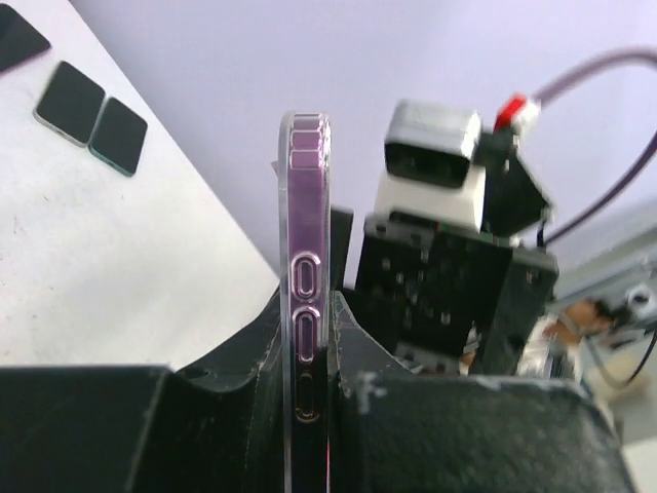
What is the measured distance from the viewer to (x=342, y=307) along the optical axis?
0.12m

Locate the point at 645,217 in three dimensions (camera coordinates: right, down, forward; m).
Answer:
(0.633, -0.067, 0.792)

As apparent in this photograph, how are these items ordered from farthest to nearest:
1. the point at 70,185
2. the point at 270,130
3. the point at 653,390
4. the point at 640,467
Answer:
the point at 653,390 > the point at 640,467 > the point at 270,130 > the point at 70,185

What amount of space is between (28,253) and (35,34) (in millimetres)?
368

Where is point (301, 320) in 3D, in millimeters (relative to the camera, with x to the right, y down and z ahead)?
(-5, 15, 88)

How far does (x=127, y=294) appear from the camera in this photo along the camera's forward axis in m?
0.50

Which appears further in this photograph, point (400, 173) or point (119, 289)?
point (119, 289)

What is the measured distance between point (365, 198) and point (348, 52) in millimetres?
270

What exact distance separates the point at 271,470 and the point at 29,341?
399 mm

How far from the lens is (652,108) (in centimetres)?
71.1

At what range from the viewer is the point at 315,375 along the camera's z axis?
89mm

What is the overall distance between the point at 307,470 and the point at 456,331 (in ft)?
0.53

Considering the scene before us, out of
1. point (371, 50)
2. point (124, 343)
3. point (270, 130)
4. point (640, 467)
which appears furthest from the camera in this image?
point (640, 467)

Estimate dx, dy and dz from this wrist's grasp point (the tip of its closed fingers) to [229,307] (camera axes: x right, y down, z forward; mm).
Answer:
(-151, 74, 500)

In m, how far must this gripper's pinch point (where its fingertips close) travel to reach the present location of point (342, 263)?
0.08

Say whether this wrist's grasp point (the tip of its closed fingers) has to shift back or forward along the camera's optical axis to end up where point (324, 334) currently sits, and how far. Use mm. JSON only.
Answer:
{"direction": "back", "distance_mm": 60}

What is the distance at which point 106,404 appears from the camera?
33 millimetres

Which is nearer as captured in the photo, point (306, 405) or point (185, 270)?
point (306, 405)

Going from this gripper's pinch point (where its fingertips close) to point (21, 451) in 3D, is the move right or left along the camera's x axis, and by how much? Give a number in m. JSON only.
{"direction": "left", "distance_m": 0.018}

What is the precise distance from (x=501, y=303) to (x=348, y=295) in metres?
0.09

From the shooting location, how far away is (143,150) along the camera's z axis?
66.2 centimetres

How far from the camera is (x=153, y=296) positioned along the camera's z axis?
0.53 metres

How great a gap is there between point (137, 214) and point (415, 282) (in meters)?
0.48

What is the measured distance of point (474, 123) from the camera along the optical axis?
0.20 meters

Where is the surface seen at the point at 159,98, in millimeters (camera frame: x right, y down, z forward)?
(-322, -296, 775)

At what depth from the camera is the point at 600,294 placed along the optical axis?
745 millimetres

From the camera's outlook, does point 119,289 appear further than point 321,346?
Yes
